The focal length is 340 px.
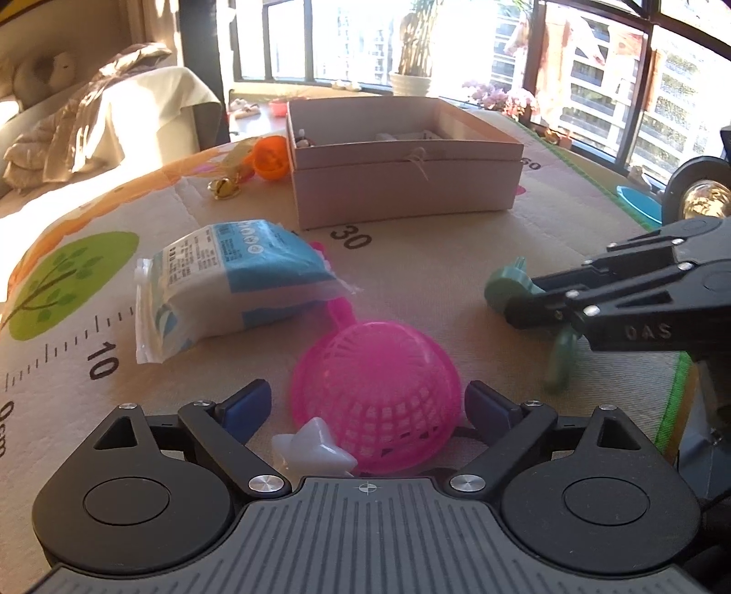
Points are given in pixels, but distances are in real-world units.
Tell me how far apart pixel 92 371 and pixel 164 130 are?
825mm

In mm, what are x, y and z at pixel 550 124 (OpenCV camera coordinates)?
(1146, -1111, 1699)

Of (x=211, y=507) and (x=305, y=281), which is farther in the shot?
(x=305, y=281)

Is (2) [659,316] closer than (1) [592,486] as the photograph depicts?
No

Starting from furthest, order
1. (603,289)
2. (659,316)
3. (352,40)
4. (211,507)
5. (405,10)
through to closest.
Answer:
(352,40) > (405,10) > (603,289) > (659,316) > (211,507)

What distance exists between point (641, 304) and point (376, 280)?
0.523ft

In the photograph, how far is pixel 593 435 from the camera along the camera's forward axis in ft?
0.228

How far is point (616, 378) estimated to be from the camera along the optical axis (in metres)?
0.166

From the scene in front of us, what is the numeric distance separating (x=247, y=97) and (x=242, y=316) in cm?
380.0

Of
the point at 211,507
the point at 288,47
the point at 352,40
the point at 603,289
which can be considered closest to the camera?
the point at 211,507

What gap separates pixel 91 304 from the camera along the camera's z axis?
201mm

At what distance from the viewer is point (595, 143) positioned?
5.233ft

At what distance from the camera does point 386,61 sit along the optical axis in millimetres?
2300

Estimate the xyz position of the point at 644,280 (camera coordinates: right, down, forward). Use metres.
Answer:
(0.123, -0.010, 0.115)

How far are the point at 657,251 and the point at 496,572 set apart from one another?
18.7 centimetres

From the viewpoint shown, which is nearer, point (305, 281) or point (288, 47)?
point (305, 281)

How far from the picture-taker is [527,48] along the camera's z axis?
1.449 metres

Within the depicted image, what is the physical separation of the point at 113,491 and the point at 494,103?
1891 millimetres

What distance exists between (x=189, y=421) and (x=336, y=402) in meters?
0.059

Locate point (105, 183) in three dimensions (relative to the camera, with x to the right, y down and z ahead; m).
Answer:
(-0.659, -0.301, 0.640)

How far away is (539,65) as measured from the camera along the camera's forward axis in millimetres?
1483

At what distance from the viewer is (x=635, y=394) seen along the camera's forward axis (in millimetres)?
156

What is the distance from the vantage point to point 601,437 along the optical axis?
72 millimetres
